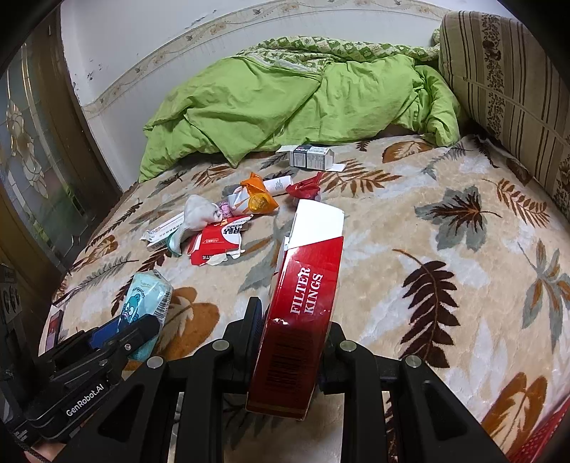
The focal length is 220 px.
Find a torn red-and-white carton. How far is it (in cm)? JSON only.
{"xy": [303, 283], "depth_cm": 7.8}
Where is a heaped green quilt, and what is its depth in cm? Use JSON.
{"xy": [285, 90], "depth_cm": 47.8}
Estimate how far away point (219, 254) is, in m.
0.29
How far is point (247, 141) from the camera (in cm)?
51.1
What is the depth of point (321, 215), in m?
0.09
